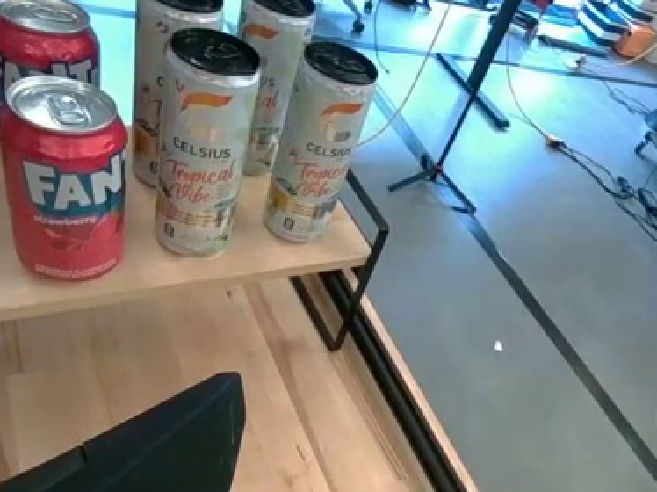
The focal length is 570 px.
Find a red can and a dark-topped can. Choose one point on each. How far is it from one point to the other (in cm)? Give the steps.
Red can: at (41, 37), depth ≈ 35.8 cm
Dark-topped can: at (213, 62), depth ≈ 34.2 cm
Difference in the image plane ≈ 11.9 cm
Depth difference = 35.8 - 34.2 = 1.6 cm
Total distance = √(difference in the image plane² + depth difference²) = √(11.9² + 1.6²) = 12.0 cm
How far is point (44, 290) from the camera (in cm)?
37.2
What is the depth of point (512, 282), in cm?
228.4
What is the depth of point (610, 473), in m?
1.792
